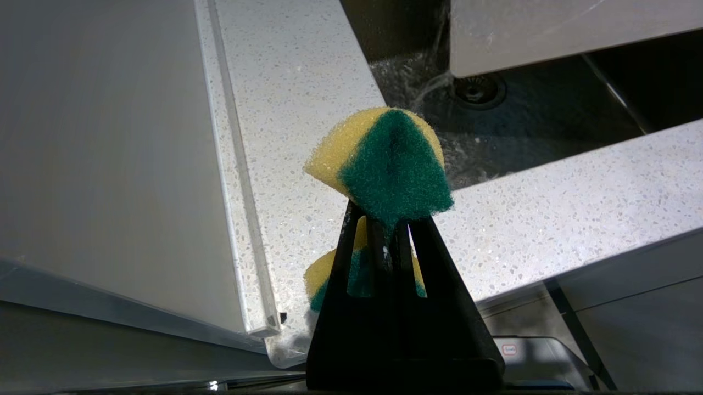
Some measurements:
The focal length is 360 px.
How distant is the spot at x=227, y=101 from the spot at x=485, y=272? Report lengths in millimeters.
308
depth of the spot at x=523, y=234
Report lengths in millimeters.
308
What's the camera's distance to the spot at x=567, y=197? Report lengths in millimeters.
322
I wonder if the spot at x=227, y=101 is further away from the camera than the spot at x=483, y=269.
Yes.
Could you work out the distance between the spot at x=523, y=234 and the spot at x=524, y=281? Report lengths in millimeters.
42
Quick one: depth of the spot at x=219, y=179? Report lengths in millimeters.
329
